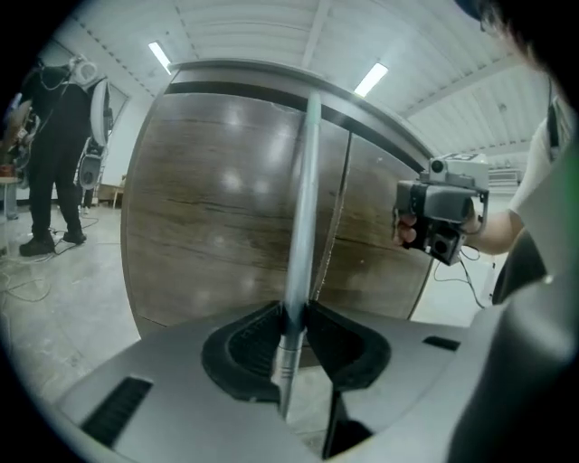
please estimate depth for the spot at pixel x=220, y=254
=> 20.8 centimetres
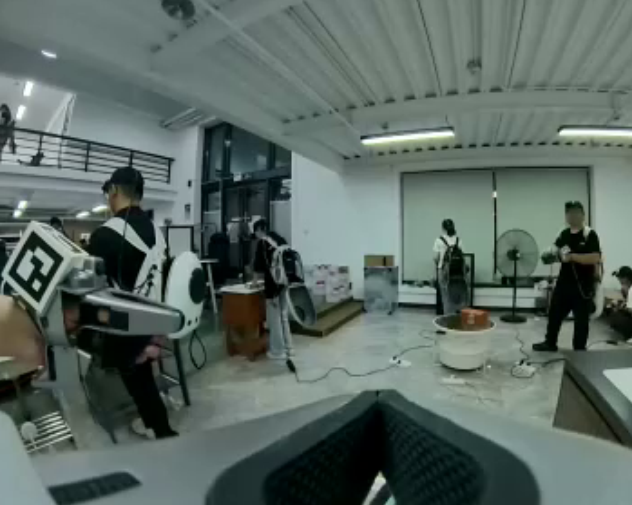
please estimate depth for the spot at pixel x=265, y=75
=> 251.7 centimetres
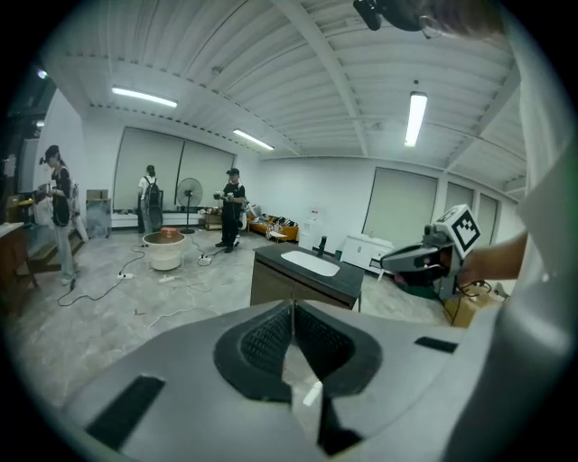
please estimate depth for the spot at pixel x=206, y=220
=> 372.6 centimetres
